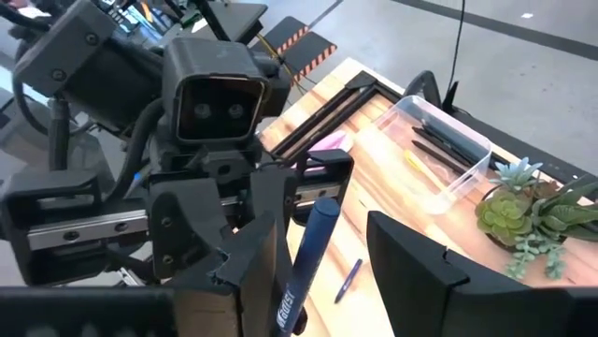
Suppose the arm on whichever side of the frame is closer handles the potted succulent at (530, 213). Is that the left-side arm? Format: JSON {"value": "no"}
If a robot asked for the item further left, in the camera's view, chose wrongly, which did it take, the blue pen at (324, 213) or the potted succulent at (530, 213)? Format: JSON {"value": "the potted succulent"}
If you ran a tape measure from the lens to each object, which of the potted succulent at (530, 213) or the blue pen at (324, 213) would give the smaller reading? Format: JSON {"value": "the blue pen"}
